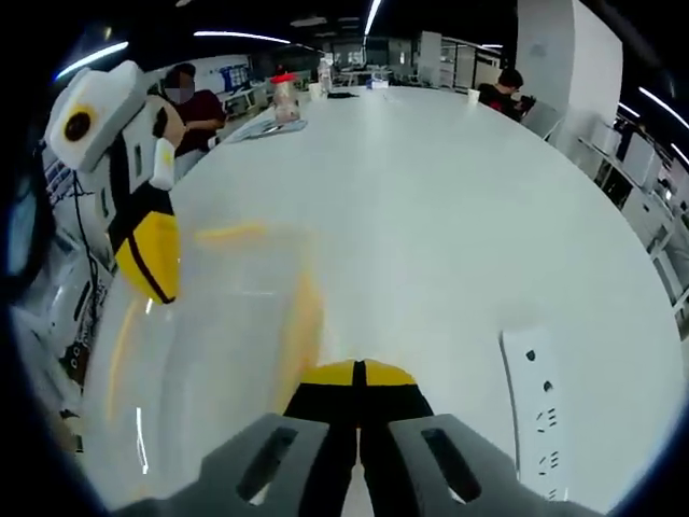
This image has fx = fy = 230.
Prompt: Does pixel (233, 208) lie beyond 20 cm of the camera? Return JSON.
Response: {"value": true}

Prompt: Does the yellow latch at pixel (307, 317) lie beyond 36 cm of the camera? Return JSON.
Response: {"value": false}

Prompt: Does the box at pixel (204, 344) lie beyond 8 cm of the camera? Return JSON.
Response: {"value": true}

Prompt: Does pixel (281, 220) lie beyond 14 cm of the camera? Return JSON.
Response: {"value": true}

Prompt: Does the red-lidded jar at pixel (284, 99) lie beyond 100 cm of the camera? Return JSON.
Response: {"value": false}

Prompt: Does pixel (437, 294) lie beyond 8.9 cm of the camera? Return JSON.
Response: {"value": true}

